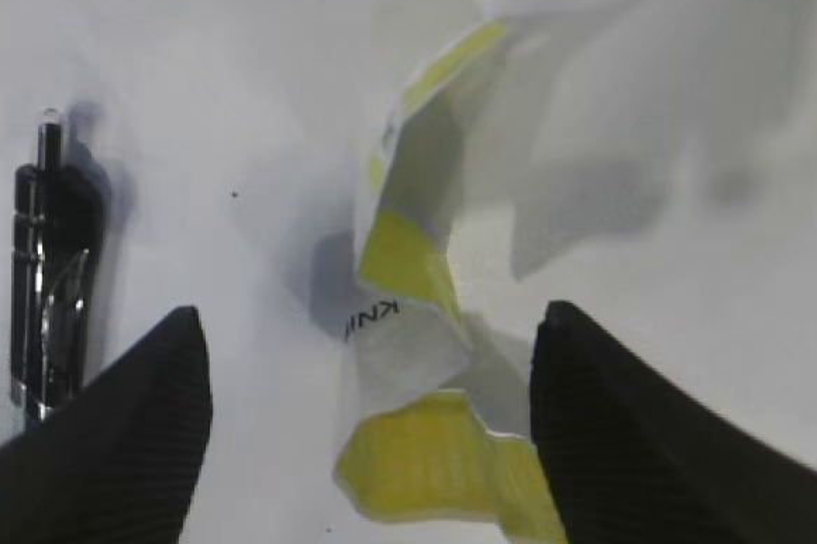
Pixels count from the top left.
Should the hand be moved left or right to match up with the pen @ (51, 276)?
For the pen @ (51, 276), it's left.
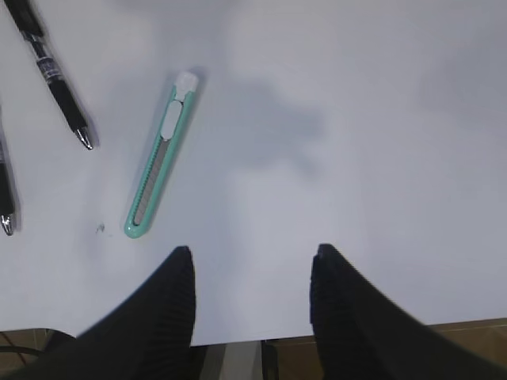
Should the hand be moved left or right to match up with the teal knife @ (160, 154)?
For the teal knife @ (160, 154), it's left.
